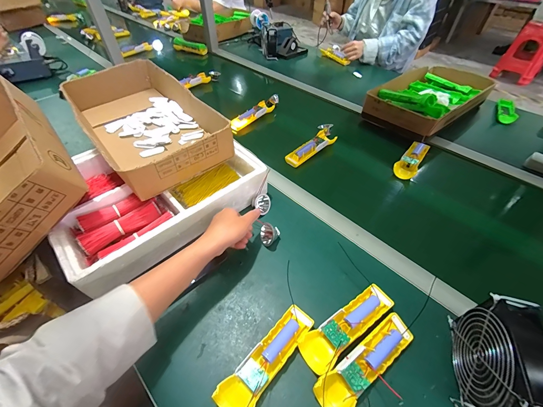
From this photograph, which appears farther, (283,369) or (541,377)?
(283,369)

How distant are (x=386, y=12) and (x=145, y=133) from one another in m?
1.135

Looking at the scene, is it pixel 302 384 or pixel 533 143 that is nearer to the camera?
pixel 302 384

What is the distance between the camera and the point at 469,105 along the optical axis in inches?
29.02

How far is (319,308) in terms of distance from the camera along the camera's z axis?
0.410 meters

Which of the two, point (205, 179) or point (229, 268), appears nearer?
point (229, 268)

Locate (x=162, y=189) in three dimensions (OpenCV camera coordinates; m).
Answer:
(-0.208, -0.026, 0.488)

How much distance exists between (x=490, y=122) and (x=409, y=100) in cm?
32.8

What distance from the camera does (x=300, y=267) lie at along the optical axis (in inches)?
18.59

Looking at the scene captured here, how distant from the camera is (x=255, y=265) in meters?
0.473

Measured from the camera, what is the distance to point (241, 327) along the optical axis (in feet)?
1.321

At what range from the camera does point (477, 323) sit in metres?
0.333

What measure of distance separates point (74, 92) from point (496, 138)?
1281 mm

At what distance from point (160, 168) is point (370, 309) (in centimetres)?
41.8

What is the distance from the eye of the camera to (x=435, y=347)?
379mm

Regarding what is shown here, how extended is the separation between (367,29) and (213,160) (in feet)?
3.614

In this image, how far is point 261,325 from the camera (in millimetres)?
405

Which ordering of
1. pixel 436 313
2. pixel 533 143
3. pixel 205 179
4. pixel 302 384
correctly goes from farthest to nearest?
pixel 533 143, pixel 205 179, pixel 436 313, pixel 302 384

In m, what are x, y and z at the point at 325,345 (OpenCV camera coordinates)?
(0.079, 0.209, 0.377)

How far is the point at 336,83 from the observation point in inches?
46.84

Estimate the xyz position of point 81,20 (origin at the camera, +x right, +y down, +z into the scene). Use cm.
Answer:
(-117.6, -112.9, 159.0)

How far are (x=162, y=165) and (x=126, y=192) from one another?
0.119 meters

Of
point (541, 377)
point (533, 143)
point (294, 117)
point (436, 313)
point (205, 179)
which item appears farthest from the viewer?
point (294, 117)
